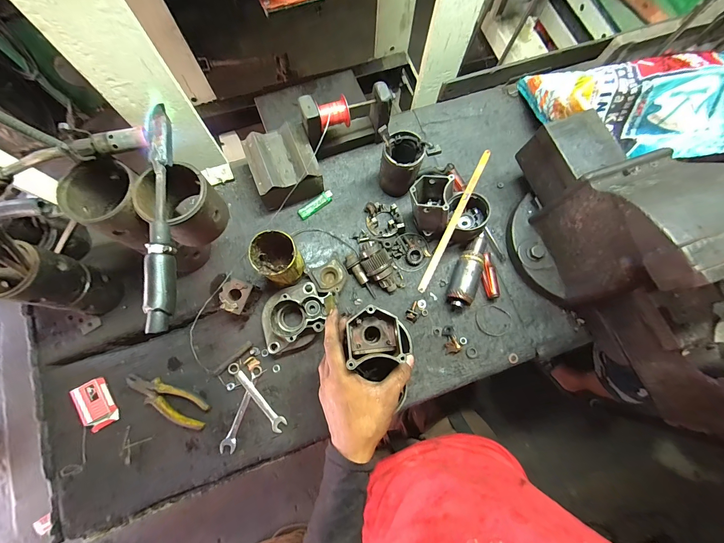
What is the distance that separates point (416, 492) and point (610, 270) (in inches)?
17.07

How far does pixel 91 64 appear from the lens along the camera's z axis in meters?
0.505

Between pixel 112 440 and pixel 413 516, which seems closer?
pixel 413 516

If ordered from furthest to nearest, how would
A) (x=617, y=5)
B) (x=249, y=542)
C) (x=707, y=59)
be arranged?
(x=249, y=542) > (x=617, y=5) > (x=707, y=59)

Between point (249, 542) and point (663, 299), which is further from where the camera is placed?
point (249, 542)

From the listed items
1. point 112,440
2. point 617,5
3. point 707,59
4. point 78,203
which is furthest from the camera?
point 617,5

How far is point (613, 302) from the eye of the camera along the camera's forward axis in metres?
0.498

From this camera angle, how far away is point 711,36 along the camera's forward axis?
0.725 m

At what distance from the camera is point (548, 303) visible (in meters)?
0.583

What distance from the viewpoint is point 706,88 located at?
571 mm

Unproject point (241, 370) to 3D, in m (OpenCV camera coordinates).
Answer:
(-0.218, 0.179, 0.551)

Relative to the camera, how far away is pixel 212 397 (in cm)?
54.6

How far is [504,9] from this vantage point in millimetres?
878

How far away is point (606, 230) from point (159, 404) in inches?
30.27

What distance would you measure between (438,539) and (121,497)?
1.675ft

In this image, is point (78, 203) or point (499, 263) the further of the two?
point (499, 263)

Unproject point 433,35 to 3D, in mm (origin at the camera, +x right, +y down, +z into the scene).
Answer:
(162, -531, 688)

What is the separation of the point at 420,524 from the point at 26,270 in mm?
602

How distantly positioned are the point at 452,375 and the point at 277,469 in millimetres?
1090

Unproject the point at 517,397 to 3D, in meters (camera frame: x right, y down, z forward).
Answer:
(0.715, 0.579, 1.405)

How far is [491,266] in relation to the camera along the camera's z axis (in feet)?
1.921

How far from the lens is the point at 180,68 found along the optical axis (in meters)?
0.840

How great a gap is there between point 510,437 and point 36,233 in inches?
63.97
